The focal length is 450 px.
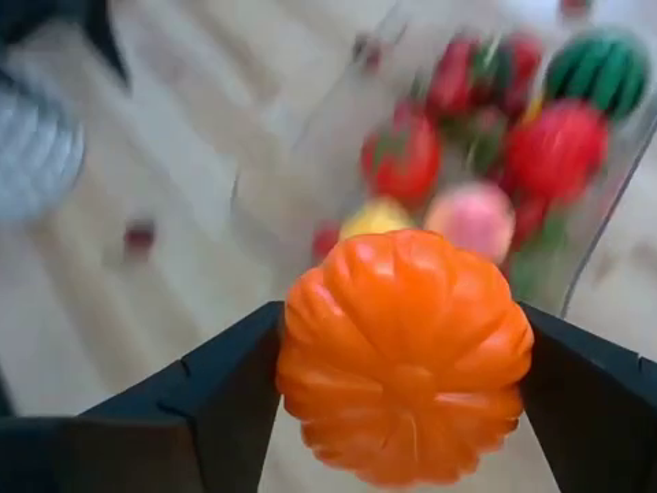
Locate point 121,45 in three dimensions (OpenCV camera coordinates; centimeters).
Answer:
(-20.5, -19.9, 45.8)

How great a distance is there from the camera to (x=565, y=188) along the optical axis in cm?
25.6

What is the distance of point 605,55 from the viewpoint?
254 millimetres

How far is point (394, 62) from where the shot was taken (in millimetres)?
365

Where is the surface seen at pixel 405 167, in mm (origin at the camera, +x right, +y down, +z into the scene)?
(49, -49, 276)

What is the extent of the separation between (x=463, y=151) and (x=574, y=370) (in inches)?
10.34

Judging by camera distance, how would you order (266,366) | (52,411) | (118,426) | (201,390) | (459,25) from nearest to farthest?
1. (118,426)
2. (201,390)
3. (266,366)
4. (52,411)
5. (459,25)

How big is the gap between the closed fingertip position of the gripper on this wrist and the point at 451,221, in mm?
162

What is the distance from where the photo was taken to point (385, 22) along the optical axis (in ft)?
1.26

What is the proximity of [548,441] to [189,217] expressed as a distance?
0.32 m

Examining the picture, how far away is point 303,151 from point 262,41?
13.1 centimetres

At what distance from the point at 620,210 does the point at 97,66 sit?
1.570 ft

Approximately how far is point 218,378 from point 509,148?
256 mm

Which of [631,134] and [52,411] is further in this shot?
[52,411]

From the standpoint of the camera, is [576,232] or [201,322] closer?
[576,232]

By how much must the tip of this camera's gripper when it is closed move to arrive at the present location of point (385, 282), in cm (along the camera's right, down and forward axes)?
(-0.9, -1.1, -2.3)

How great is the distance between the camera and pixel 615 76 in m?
0.25

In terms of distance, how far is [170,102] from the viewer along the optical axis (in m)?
0.41

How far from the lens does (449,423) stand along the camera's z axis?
0.283 feet

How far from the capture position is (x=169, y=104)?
41.1 cm

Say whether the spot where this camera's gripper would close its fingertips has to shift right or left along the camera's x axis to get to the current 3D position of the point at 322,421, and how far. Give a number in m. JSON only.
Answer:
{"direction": "left", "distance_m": 0.021}

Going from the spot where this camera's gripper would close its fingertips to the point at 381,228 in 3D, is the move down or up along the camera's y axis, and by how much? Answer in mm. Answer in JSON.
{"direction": "up", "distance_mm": 29}

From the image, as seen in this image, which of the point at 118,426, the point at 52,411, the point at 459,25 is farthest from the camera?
the point at 459,25

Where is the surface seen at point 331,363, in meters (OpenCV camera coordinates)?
(0.001, 0.023, 0.087)

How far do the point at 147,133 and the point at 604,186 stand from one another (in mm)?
369

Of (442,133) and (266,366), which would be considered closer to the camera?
(266,366)

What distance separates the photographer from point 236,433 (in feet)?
0.24
